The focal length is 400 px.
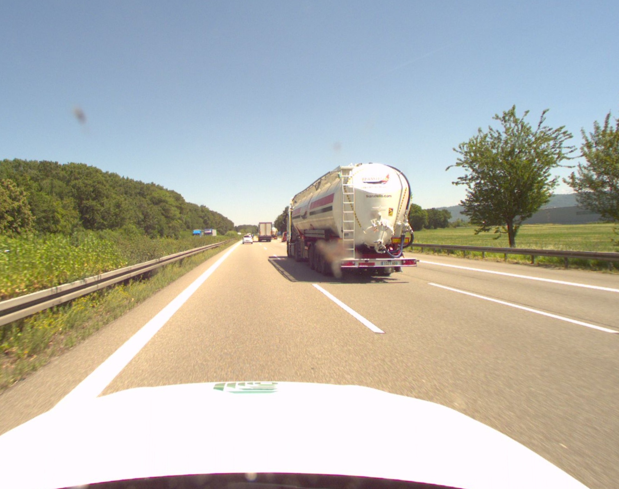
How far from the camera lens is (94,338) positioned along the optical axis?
215 inches

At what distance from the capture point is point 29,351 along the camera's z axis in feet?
15.4

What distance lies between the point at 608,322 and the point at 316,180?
1034 centimetres

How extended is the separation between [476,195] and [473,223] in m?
2.04

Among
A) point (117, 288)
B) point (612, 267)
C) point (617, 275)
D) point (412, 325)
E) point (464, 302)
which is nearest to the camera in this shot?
point (412, 325)

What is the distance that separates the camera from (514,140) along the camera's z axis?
31.6 meters

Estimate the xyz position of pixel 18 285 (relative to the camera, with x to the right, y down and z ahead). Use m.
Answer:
(-4.06, 0.57, 4.93)

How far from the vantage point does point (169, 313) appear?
7423 millimetres

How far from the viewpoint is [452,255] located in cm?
2706

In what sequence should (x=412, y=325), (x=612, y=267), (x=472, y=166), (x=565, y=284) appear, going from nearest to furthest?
(x=412, y=325), (x=565, y=284), (x=612, y=267), (x=472, y=166)

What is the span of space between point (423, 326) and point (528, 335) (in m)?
1.38

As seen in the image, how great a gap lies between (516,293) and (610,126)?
17.8 metres

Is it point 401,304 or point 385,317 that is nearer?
point 385,317

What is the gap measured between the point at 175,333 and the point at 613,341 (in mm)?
6145

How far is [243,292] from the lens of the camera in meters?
10.5

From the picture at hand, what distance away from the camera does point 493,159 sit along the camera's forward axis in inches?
1223

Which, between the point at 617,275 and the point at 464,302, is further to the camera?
the point at 617,275

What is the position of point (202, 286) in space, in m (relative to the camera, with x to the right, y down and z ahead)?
(-3.25, 1.24, 11.46)

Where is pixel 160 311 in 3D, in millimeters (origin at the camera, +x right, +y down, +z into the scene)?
(-3014, 1340, 7596)

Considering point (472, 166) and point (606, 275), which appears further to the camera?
point (472, 166)

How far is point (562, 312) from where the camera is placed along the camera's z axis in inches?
328

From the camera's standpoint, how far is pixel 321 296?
389 inches

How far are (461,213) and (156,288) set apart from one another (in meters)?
30.0
